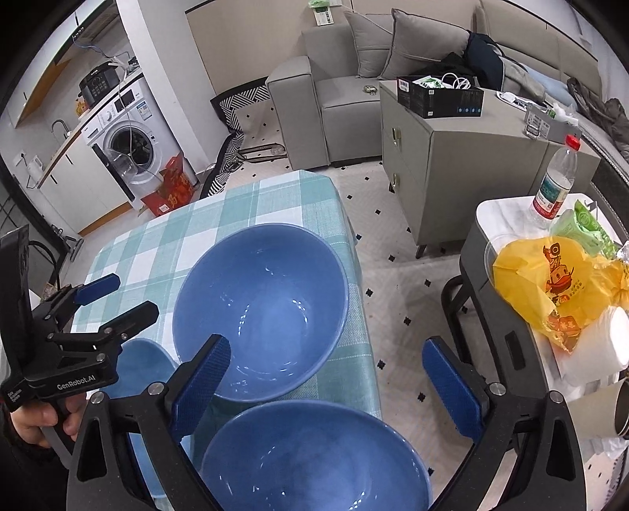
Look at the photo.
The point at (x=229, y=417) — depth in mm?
about 218 mm
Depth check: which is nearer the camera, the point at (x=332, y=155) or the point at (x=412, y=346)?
the point at (x=412, y=346)
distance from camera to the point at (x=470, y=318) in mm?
about 646 mm
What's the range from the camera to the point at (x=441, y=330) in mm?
about 654 mm
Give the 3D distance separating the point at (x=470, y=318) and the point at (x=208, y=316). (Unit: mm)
about 716 mm
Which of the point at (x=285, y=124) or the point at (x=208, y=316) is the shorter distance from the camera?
the point at (x=208, y=316)
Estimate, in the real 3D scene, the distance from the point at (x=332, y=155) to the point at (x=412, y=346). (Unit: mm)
about 905 mm
